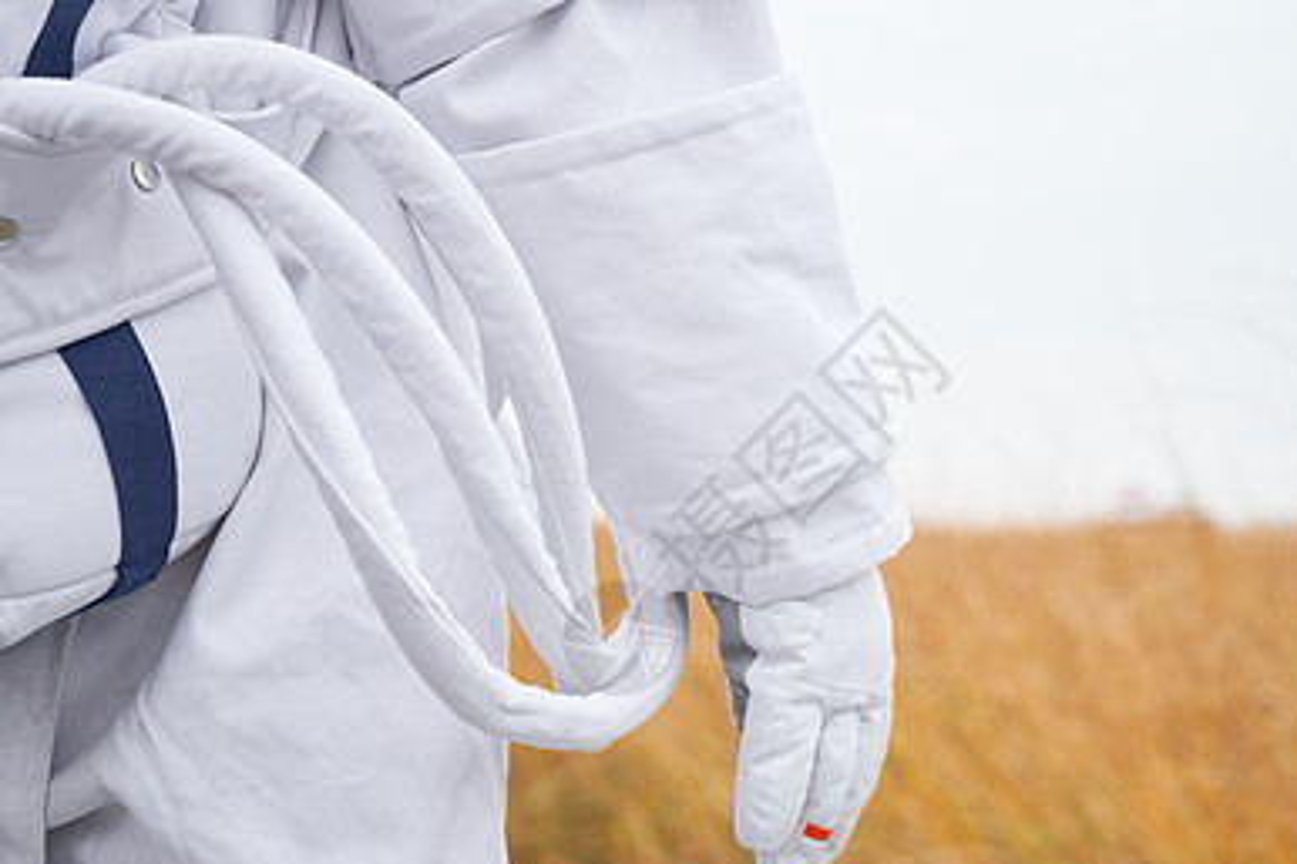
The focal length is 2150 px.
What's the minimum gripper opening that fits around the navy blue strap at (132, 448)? ~3 centimetres
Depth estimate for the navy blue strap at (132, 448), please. ~104 centimetres
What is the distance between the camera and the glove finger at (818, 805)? ~126 centimetres
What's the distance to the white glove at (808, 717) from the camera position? ~123 centimetres
